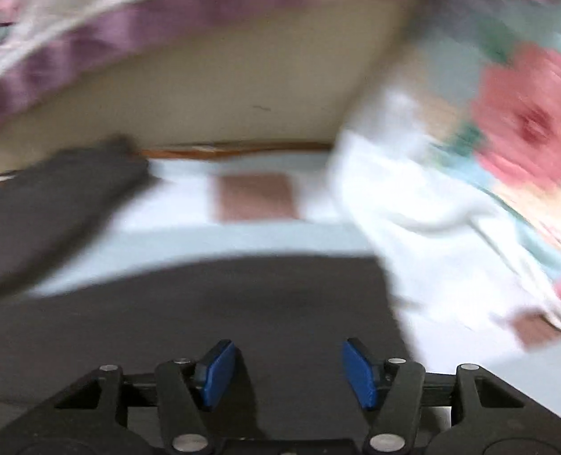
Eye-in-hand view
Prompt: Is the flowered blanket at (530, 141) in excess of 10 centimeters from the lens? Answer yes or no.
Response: Yes

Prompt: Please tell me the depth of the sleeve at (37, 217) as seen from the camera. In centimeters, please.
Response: 22.4 centimeters

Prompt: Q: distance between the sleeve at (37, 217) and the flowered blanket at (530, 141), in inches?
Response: 17.7 inches

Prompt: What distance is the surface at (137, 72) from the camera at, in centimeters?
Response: 24.7 centimeters

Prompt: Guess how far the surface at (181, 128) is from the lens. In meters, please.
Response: 0.296 meters

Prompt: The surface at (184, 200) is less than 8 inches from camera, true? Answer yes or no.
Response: No

